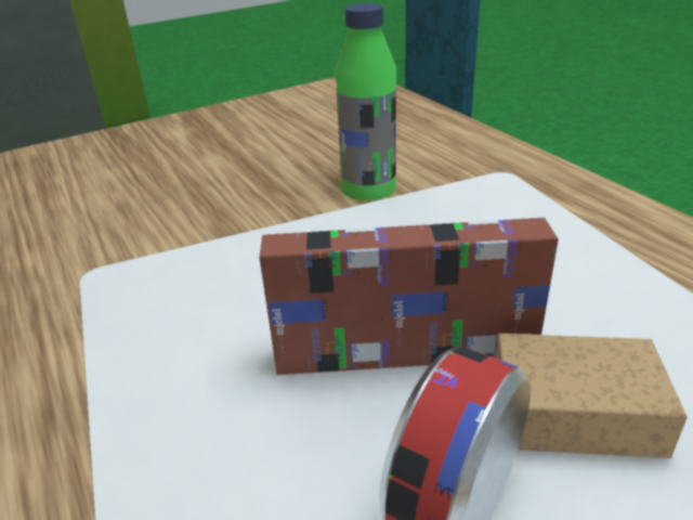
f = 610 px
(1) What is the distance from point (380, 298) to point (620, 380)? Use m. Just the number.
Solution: 0.129
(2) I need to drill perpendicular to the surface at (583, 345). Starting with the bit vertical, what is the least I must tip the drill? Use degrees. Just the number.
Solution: 0
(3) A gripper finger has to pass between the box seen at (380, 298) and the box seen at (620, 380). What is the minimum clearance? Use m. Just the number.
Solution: 0.009
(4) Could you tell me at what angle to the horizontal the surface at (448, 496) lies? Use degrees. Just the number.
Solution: 59
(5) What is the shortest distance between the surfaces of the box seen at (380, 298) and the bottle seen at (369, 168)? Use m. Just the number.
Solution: 0.193
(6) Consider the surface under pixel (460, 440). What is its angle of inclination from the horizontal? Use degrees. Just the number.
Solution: 32
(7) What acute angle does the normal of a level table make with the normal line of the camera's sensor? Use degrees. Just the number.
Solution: 56
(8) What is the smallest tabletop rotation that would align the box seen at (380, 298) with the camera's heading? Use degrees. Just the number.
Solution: 89
